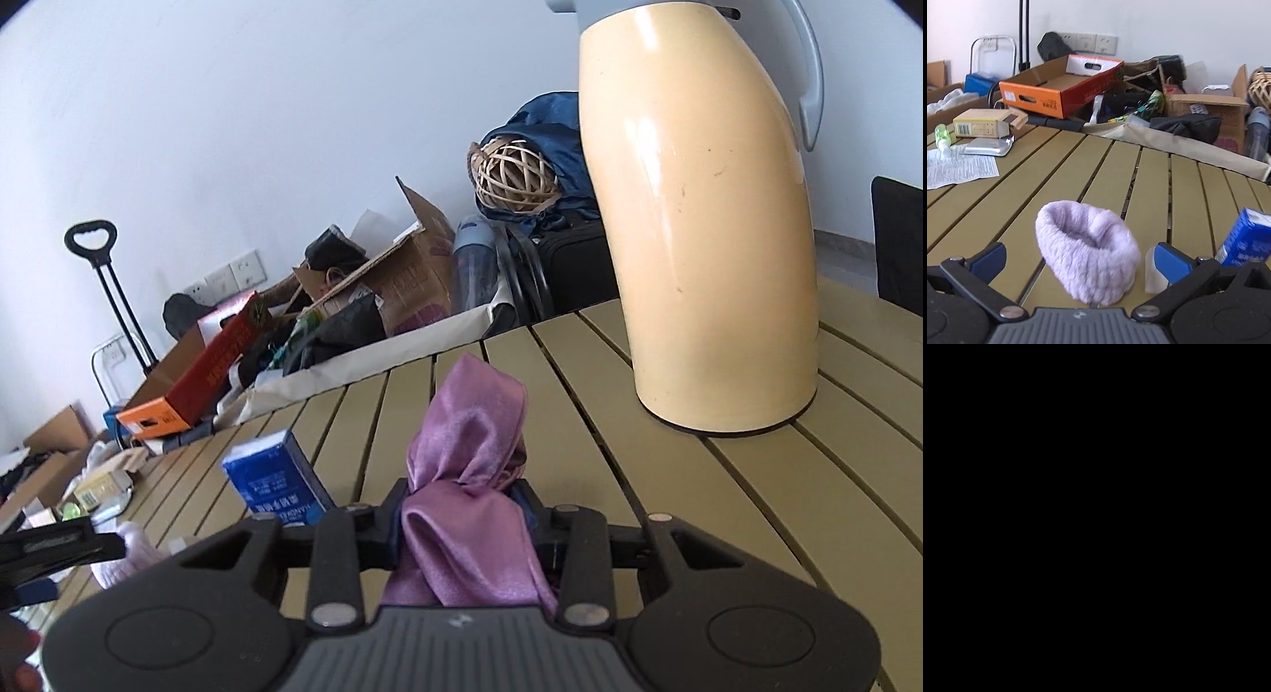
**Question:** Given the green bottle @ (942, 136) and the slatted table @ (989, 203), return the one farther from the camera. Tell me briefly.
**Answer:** The green bottle, by depth.

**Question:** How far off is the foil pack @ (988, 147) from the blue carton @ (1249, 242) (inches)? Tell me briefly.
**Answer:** approx 16.1 in

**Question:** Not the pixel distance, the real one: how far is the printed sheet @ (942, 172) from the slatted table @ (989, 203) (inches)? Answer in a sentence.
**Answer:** It comes to 4.9 in.

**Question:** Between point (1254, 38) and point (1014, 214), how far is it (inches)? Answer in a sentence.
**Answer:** I'd say 42.0 in.

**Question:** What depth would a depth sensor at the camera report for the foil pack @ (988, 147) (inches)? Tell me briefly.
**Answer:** Looks like 14.9 in.

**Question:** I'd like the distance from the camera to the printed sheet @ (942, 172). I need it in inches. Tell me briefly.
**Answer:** 12.2 in.

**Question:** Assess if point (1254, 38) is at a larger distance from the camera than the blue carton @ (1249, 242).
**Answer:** yep

